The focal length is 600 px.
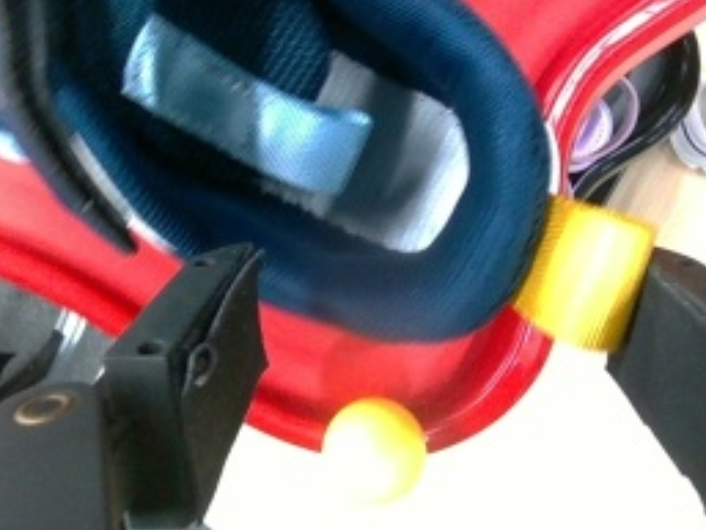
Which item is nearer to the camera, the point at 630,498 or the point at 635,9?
the point at 635,9

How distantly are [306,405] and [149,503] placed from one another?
12.4cm

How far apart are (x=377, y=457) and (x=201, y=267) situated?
0.096 metres

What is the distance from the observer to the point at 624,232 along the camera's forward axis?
0.293 feet

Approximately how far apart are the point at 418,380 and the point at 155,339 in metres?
0.133

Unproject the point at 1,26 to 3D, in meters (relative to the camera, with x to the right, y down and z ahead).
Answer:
(-0.054, -0.037, 0.092)

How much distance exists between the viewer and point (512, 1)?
0.191 meters

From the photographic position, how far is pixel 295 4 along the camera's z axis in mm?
138

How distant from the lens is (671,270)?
0.287 feet

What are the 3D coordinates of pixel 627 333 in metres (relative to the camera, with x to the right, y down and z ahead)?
(0.045, 0.011, 0.096)

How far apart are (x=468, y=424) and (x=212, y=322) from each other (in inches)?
5.10

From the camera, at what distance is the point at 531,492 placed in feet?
1.603

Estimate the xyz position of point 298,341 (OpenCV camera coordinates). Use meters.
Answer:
(-0.017, 0.025, 0.194)

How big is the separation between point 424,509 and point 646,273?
477 millimetres

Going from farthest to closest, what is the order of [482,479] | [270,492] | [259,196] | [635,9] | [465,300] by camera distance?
[270,492], [482,479], [635,9], [259,196], [465,300]

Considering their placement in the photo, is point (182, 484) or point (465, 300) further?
point (465, 300)

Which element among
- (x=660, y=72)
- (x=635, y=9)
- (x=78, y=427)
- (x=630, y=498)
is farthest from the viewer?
(x=630, y=498)

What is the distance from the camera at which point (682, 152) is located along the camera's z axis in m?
0.446

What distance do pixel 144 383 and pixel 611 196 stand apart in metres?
0.469

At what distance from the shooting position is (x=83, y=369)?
1315 millimetres

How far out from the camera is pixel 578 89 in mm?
186

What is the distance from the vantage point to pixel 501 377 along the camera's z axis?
0.186 metres
